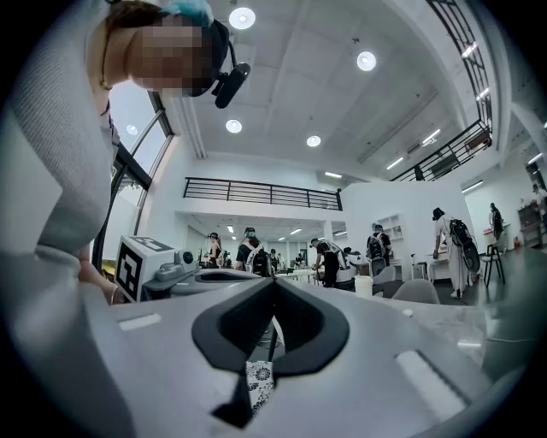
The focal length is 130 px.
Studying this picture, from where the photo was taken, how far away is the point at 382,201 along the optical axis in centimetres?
321.6

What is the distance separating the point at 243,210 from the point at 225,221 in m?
1.714

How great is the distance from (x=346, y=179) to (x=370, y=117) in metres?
3.455

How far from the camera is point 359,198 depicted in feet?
13.500

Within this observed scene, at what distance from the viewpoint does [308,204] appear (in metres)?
4.959

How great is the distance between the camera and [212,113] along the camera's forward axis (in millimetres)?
3792

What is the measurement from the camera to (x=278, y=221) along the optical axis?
467.9 centimetres

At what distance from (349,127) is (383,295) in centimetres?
618.9

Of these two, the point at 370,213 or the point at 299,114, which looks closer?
the point at 370,213

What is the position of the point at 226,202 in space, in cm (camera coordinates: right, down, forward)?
(-163.0, -42.2, 407.6)

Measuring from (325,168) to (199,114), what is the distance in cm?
583.0

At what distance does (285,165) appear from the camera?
17.437 ft

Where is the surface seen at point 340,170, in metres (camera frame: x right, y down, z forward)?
(3.221, -2.241, 5.945)

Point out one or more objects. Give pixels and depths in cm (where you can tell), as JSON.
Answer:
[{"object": "small white tub", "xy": [365, 285], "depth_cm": 51.7}, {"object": "stool", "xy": [494, 251]}]

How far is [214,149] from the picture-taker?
15.339 ft

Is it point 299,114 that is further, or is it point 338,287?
point 299,114

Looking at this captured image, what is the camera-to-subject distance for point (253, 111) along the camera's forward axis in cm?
397.8

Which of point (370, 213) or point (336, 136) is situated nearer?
point (370, 213)
